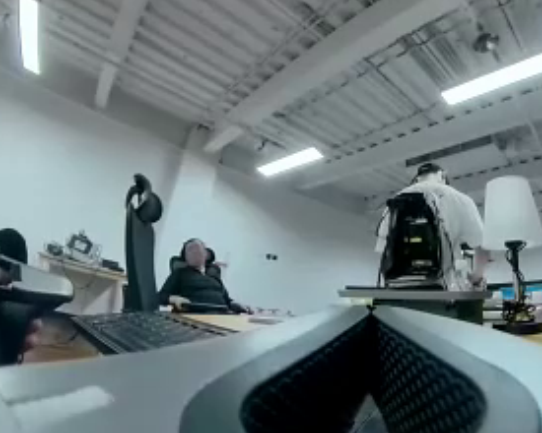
the spot at pixel (209, 168) camera range (meters): 4.84
excess range of the spot at pixel (259, 298) relative to the spot at pixel (314, 65) (meters): 2.58
true distance the spot at pixel (314, 65) to the spot at pixel (259, 298) (meters): 3.82
